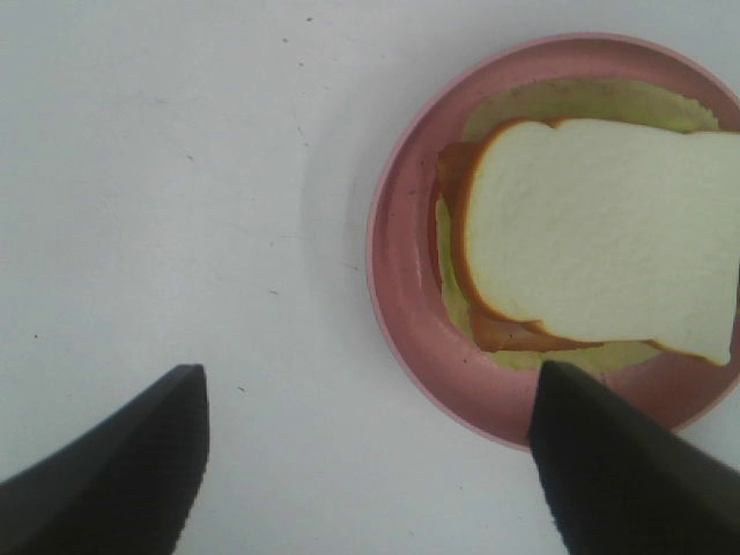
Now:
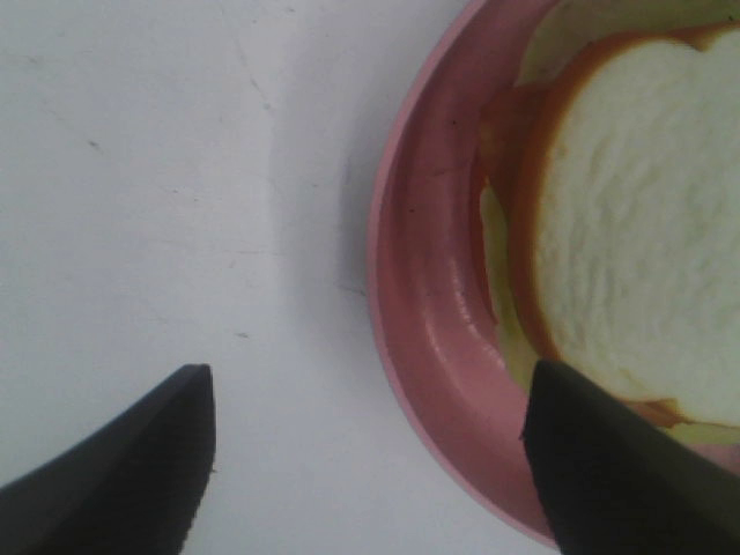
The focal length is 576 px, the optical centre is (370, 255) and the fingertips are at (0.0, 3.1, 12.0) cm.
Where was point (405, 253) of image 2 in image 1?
[387, 243]
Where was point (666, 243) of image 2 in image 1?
[536, 228]
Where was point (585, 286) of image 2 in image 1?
[491, 251]
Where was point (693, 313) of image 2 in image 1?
[551, 270]
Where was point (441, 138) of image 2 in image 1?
[413, 171]
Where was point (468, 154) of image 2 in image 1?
[430, 182]
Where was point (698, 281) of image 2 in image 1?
[553, 251]
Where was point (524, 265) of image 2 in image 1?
[459, 238]
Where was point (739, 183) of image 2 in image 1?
[575, 198]
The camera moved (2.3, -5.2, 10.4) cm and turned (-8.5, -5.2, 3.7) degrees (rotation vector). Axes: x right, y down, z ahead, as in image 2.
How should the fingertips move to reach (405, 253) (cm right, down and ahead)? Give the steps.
Same point in image 1: (387, 243)
Lens distortion: small
Without the rotation = (387, 243) rotated by (8.5, 5.2, -3.7) degrees = (437, 153)
Disparity in y = 153 − 253 = -100 px
Pixels from centre = 153 − 255 = -102 px
Depth = (focal length × move down − pixels from centre × move ahead) ÷ disparity = (576 × (-5.2) − (-102) × 10.4) ÷ (-100) = (-2995.2 − (-1060.8)) ÷ (-100) = -1934.4 ÷ (-100) = 19.3 cm
Right of the camera = (x − centre x) × depth ÷ focal length = (405 − 370) × 19.3 ÷ 576 = 1.2 cm
Down from the camera = (y − centre y) × depth ÷ focal length = (253 − 255) × 19.3 ÷ 576 = -0.1 cm
From the fingertips = (right, down, depth) − fingertips = (1.2, -0.1, 19.3) − (0.0, 3.1, 12.0) = (1.2, -3.2, 7.3) cm
Between the fingers? no
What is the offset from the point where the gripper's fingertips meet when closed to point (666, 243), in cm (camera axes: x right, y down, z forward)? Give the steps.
Same point in image 1: (536, 228)
Lens distortion: small
Without the rotation = (536, 228) rotated by (8.5, 5.2, -3.7) degrees = (593, 126)
Disparity in y = 126 − 243 = -117 px
Pixels from centre = 126 − 255 = -129 px
Depth = (focal length × move down − pixels from centre × move ahead) ÷ disparity = (576 × (-5.2) − (-129) × 10.4) ÷ (-117) = (-2995.2 − (-1341.6)) ÷ (-117) = -1653.6 ÷ (-117) = 14.1 cm
Right of the camera = (x − centre x) × depth ÷ focal length = (666 − 370) × 14.1 ÷ 576 = 7.2 cm
Down from the camera = (y − centre y) × depth ÷ focal length = (243 − 255) × 14.1 ÷ 576 = -0.3 cm
From the fingertips = (right, down, depth) − fingertips = (7.2, -0.3, 14.1) − (0.0, 3.1, 12.0) = (7.2, -3.4, 2.1) cm
Between the fingers? no
